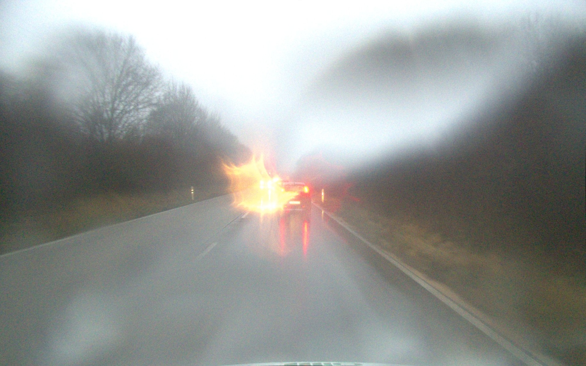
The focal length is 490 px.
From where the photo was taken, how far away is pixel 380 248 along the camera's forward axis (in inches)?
451

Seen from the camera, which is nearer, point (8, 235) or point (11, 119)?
point (8, 235)

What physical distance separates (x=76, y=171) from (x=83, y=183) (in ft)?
5.79

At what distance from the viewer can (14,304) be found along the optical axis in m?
6.01

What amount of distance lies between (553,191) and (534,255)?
5.48ft

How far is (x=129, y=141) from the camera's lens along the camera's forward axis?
34722 millimetres

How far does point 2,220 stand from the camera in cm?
1585

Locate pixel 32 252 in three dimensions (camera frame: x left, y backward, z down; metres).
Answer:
(5.80, -10.78, 1.52)

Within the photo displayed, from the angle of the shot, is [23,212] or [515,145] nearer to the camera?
[515,145]

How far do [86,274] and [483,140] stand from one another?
1227 centimetres

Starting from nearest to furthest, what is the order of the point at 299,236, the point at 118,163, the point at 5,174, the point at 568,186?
the point at 568,186 < the point at 5,174 < the point at 299,236 < the point at 118,163

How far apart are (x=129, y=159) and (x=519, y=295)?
29.8 m

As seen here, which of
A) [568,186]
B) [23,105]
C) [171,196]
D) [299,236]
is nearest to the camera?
[568,186]

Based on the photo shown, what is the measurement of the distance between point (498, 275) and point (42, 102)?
2025cm

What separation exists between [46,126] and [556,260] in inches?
779

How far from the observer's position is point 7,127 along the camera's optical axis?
17724 millimetres

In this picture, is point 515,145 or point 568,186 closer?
point 568,186

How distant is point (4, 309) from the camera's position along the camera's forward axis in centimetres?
571

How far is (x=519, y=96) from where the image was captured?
14.9 metres

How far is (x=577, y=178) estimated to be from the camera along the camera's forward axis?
12.1m

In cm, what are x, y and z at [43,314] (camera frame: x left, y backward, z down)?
(294, -568, 148)

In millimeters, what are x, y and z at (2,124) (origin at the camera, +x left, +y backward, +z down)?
(10284, -17183, -1841)

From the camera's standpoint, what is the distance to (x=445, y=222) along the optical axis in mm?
20970
